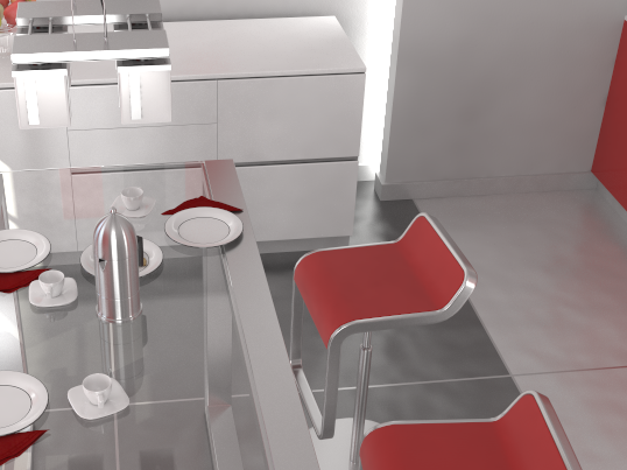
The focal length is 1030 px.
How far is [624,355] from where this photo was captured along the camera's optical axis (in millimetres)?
4100

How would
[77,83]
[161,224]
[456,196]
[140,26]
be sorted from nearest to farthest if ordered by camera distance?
[140,26], [161,224], [77,83], [456,196]

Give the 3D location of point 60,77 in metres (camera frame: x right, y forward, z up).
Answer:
(-0.49, 1.96, 0.30)

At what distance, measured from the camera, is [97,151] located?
4137 millimetres

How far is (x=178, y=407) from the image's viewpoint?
86.0 inches

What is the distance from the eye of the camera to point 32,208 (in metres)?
2.88

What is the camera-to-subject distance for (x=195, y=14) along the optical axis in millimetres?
4633

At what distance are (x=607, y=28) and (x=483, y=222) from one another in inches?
40.5

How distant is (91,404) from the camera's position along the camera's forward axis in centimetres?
217

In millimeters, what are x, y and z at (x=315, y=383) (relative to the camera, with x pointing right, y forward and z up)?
(6, 3848, -552)

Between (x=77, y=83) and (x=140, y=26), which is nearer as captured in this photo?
(x=140, y=26)

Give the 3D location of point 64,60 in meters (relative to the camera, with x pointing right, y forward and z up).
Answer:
(-0.47, 1.95, 0.33)

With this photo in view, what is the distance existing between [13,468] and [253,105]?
241 cm

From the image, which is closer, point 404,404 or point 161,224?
point 161,224

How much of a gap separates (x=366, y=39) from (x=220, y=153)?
1.04m

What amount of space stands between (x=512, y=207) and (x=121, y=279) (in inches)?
120

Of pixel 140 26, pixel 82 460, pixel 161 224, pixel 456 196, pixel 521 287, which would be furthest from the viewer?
pixel 456 196

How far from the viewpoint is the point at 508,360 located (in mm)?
4028

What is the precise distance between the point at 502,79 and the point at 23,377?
3216 mm

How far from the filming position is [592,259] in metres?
4.69

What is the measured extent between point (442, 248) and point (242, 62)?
146cm

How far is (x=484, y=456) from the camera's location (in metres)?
2.49

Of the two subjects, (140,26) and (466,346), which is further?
(466,346)
